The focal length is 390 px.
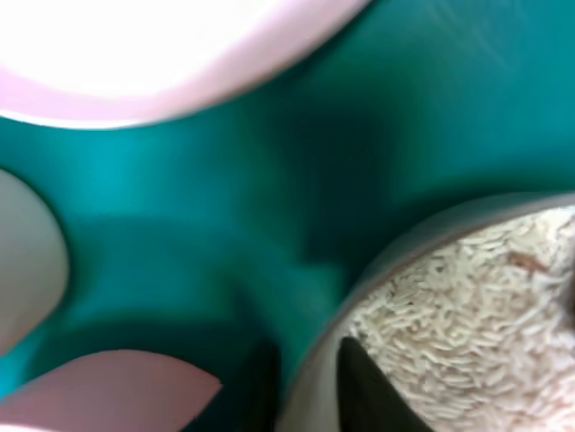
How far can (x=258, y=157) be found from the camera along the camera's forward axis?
112mm

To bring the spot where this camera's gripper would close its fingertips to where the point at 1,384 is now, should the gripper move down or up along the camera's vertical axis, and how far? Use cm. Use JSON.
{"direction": "down", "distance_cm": 3.1}

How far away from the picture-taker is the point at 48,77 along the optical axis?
0.108 metres

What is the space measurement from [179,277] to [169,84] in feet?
0.197

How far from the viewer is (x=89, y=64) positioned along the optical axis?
10.6cm

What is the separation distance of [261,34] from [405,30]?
0.117 ft

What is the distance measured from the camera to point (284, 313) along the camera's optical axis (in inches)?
4.90

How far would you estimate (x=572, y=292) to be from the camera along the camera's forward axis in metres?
0.095

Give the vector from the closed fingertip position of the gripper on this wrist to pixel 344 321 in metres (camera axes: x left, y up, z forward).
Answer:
(-0.012, 0.004, 0.019)

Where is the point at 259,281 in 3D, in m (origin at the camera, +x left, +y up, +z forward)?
(0.009, -0.020, 0.123)

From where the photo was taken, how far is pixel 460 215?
102 mm

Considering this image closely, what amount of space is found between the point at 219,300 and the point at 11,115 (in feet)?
0.249

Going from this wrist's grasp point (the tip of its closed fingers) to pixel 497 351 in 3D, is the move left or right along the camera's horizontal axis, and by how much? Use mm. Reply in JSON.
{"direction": "right", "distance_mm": 52}

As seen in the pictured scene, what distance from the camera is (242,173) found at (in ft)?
0.374

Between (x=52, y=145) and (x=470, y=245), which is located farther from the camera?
(x=52, y=145)

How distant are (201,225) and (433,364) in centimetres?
7.8

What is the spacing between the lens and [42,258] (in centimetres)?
12.3

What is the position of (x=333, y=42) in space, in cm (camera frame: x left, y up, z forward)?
(-1.2, 4.4, 9.9)

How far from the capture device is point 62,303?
14.0cm

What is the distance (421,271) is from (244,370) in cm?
5.3

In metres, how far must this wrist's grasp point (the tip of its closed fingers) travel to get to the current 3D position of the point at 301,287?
0.029

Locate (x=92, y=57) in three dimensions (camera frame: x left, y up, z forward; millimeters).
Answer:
(52, 42, 105)

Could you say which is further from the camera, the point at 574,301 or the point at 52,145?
the point at 52,145
